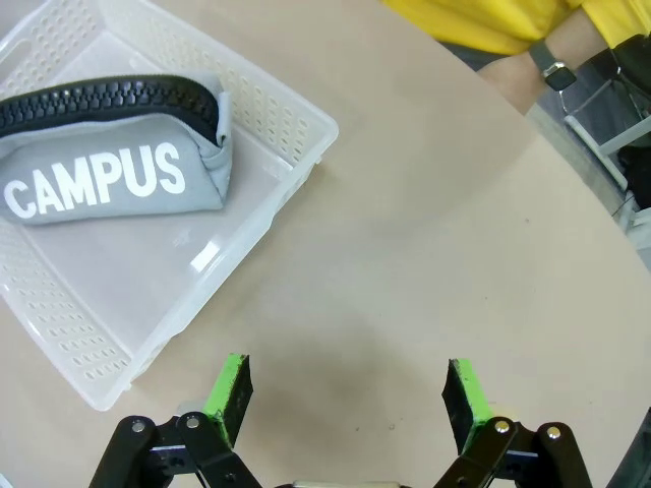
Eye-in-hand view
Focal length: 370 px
greater camera distance (the point at [415, 44], the point at [201, 48]): the point at [415, 44]
the point at [422, 221] camera range: 257 mm
lens-to-point at [188, 267] distance: 258 mm
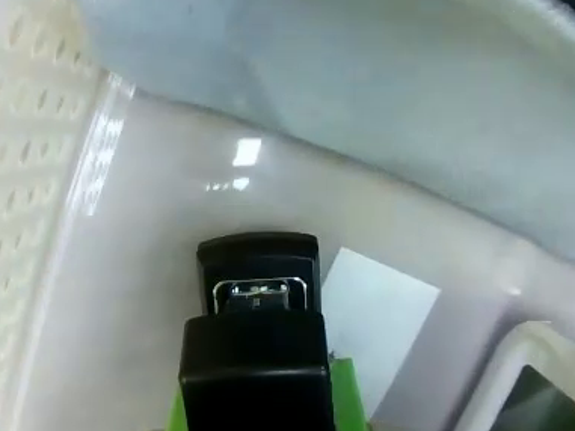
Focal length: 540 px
greater camera distance (the point at [544, 223], the point at [441, 267]): the point at [441, 267]
the point at [356, 163] camera range: 160 mm
lens-to-point at [491, 65] distance: 86 mm
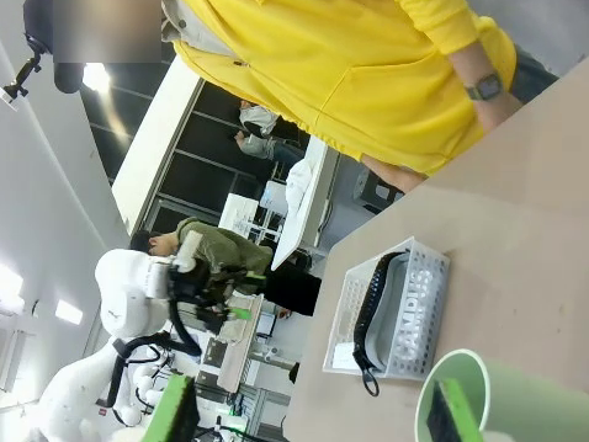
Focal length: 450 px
greater camera distance (the point at [182, 143], the point at [15, 154]): the point at [182, 143]
the point at [375, 37] camera range: 658 mm
lens-to-point at [235, 174] distance: 5225 mm
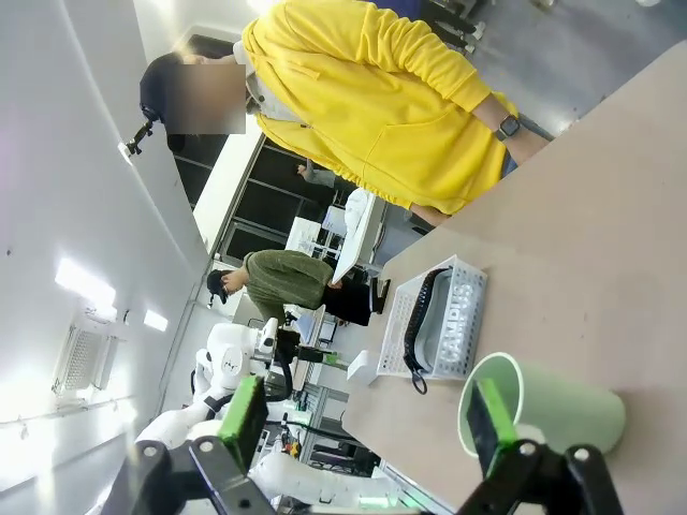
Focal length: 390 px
greater camera distance (the point at [87, 398], the point at [98, 185]): the point at [87, 398]
the point at [601, 382] camera range: 354 mm
lens-to-point at [565, 230] distance: 503 mm
